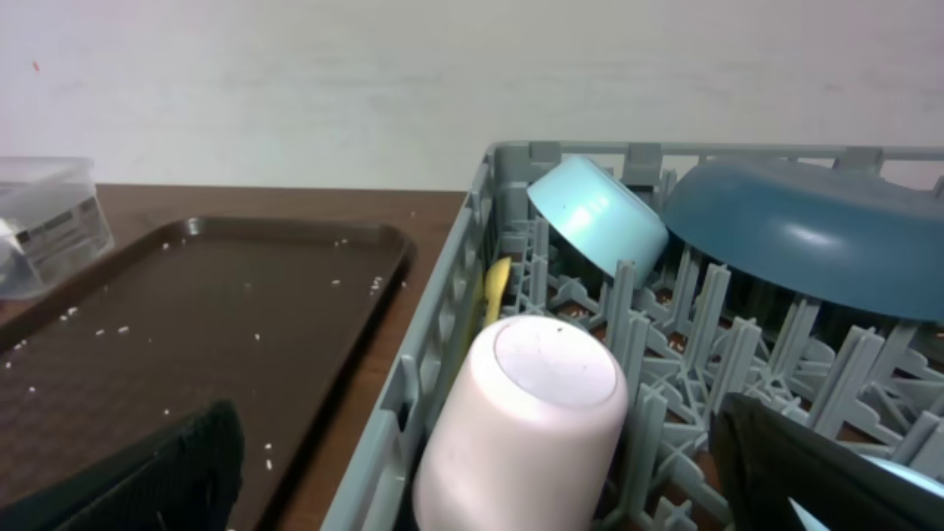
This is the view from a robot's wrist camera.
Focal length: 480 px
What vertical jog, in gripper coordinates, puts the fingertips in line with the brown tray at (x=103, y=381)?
15.1 centimetres down
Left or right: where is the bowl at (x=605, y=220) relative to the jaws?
Right
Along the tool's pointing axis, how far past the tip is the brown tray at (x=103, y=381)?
Approx. 20.5 centimetres
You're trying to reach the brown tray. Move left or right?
Left
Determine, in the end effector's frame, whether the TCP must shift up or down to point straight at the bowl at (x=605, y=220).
Down
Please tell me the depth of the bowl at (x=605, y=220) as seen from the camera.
Approx. 33.0 centimetres
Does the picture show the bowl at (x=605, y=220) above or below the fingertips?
Above
